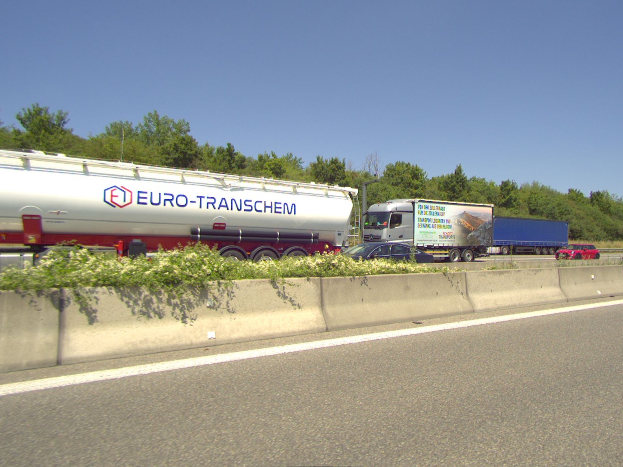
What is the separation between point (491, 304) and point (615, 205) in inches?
3589

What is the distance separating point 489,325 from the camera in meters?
6.34

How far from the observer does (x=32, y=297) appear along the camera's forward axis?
4370 millimetres

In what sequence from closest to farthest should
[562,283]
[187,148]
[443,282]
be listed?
[443,282] < [562,283] < [187,148]

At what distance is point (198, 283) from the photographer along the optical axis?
5.28 meters

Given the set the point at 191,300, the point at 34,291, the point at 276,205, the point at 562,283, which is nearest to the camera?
the point at 34,291

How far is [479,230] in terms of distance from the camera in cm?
2627

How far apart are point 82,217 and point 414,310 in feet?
34.3

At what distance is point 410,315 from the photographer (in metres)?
6.95

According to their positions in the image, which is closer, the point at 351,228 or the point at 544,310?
the point at 544,310

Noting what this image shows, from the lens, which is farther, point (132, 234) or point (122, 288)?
point (132, 234)

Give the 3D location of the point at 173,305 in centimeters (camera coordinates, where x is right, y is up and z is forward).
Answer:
(-183, -92, 515)

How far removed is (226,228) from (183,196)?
1834mm

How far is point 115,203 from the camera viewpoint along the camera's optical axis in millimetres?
12298

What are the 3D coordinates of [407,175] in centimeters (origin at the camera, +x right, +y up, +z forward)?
(1346, 783, 5367)

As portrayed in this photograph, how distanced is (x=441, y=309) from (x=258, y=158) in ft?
140

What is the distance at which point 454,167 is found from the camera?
2366 inches

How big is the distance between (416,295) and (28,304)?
19.3ft

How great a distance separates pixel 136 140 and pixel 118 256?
1534 inches

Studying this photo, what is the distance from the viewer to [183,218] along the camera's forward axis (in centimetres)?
1340

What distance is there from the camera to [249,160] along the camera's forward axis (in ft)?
160

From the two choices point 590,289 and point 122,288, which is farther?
point 590,289

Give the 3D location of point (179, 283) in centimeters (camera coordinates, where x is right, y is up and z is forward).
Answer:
(-175, -64, 512)
